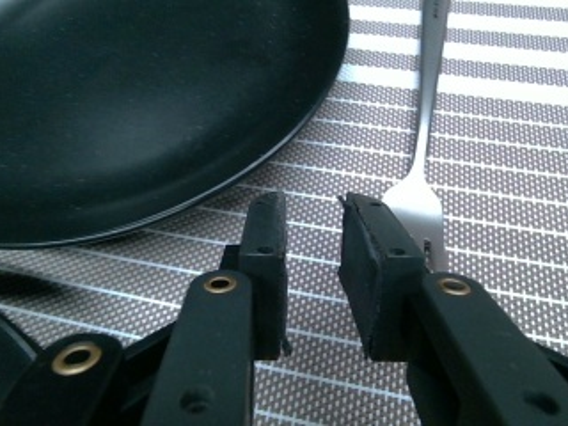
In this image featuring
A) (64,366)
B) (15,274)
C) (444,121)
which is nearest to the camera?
(64,366)

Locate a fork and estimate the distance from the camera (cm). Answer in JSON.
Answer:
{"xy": [426, 134], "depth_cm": 15.7}

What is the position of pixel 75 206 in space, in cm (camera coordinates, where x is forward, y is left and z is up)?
(13.4, 7.3, 0.2)

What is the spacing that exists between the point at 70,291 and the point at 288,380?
0.082m

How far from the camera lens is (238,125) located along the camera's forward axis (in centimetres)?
15.3

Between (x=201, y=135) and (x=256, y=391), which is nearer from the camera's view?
(x=256, y=391)

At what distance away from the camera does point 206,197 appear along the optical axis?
0.121 m

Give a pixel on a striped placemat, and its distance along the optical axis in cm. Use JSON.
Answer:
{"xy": [529, 178], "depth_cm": 14.7}

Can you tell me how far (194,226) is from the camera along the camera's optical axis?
0.145m

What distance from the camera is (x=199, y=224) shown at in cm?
14.5

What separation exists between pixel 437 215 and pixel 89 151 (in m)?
0.138

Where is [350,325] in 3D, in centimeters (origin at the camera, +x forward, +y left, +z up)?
(12.5, -2.2, -3.7)

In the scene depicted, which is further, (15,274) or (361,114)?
(361,114)

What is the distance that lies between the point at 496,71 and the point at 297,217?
0.117 meters

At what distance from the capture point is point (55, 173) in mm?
150

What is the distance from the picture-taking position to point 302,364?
0.120 m

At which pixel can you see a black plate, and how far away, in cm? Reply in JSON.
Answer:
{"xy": [86, 107], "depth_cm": 16.7}

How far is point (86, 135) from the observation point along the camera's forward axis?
15.9 cm

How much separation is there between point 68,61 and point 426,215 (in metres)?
0.176

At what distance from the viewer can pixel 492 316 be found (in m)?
0.062
